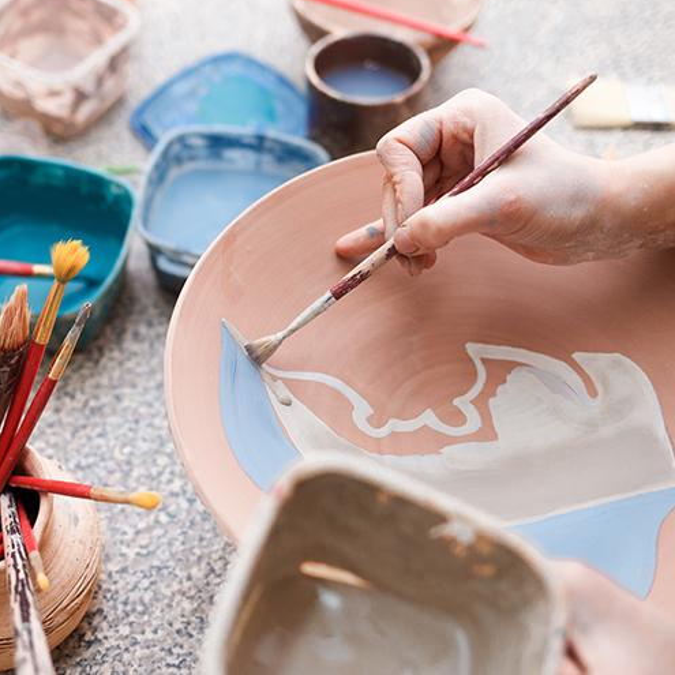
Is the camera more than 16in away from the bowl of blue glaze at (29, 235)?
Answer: yes
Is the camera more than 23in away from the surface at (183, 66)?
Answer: yes
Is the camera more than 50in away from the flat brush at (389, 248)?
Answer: no
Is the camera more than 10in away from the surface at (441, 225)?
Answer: yes
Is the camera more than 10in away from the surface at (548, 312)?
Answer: yes
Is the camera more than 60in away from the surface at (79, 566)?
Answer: no
